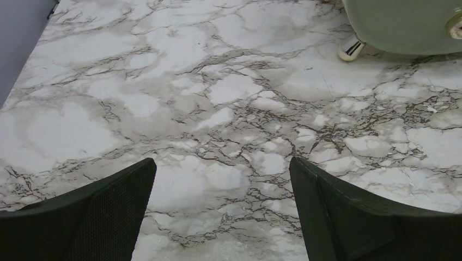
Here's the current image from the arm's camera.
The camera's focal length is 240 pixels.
How far does the shiny knob @ (x=451, y=29) sit from the gripper fingertips?
A. 24.2 centimetres
B. 14.4 centimetres
A
